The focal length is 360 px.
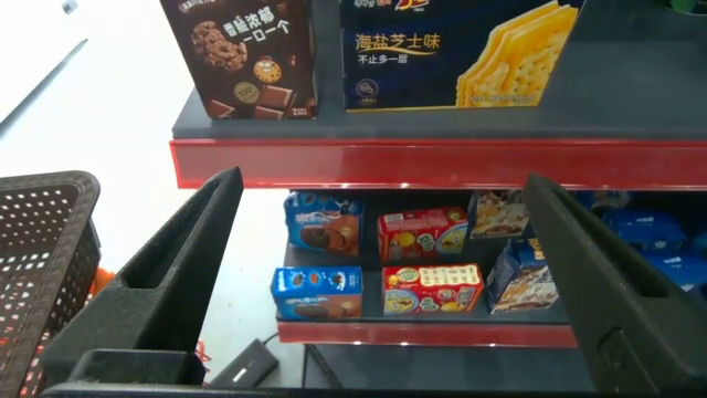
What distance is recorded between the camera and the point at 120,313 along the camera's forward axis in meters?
0.074

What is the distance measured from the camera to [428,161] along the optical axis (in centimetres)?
28.2

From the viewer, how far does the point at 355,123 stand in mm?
278

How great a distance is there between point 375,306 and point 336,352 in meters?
0.366

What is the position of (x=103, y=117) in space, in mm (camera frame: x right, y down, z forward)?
(-1199, -413, 1726)

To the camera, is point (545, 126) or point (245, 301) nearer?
point (545, 126)

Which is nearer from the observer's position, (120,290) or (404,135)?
(120,290)

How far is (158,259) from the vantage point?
0.295ft

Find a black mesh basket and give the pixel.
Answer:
(40, 265)

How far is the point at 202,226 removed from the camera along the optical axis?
3.87 inches

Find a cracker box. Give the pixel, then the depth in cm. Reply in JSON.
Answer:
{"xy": [458, 54], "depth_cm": 25.1}

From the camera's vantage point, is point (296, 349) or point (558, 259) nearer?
point (558, 259)

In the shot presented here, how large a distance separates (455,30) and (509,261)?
1.184 feet

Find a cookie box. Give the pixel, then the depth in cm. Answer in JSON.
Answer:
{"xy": [245, 55], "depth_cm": 24.1}

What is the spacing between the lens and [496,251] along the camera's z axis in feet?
2.156

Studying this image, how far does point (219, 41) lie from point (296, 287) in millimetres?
373

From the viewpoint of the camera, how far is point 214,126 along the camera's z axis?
27.8 cm

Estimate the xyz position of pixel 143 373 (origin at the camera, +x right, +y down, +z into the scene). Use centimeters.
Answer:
(-3.8, 3.0, 6.5)

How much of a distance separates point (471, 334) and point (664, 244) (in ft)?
1.041

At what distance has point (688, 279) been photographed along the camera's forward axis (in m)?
0.507
